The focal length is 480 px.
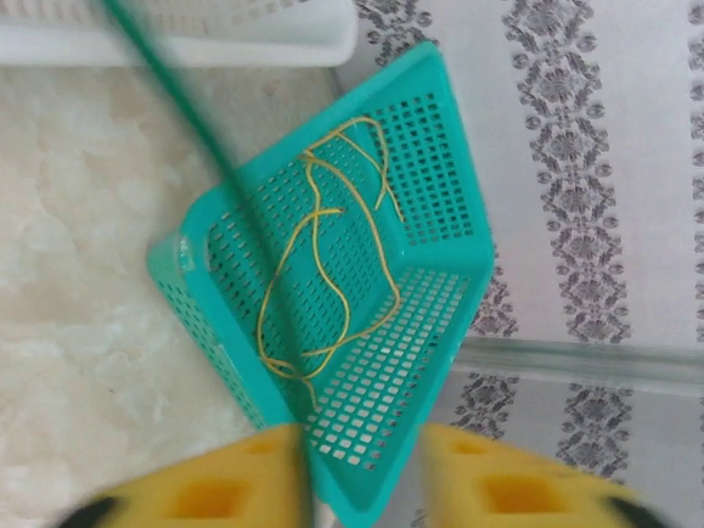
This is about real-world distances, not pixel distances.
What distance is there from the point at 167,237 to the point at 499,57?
0.330 m

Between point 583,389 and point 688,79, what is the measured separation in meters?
0.358

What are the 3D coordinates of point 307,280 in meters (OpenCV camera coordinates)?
(-0.041, 0.015, 0.442)

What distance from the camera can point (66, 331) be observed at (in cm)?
27.7

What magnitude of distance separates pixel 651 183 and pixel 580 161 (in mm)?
66

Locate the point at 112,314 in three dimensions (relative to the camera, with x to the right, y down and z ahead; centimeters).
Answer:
(-14.9, 3.1, 29.9)

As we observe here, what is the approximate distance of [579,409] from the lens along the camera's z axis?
21.71 inches

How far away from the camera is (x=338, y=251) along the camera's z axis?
0.480m

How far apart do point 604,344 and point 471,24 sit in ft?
1.313

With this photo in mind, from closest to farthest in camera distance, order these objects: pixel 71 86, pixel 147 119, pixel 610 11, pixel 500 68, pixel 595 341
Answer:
pixel 71 86, pixel 147 119, pixel 610 11, pixel 500 68, pixel 595 341

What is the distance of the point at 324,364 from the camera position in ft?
1.484

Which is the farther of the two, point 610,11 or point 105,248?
point 610,11

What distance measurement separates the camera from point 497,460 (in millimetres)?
73

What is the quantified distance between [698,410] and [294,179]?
0.484 m

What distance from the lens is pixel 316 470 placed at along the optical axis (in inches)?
11.66

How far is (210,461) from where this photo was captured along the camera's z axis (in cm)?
7.4

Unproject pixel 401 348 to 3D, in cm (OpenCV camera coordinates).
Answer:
(4.9, 8.3, 46.7)

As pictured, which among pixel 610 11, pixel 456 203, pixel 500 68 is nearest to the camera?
pixel 610 11

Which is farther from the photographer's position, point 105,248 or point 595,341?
point 595,341

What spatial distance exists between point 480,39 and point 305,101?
170 millimetres

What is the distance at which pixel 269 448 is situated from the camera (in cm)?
7.9

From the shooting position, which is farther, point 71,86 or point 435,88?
point 435,88

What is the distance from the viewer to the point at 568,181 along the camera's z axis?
47.5cm
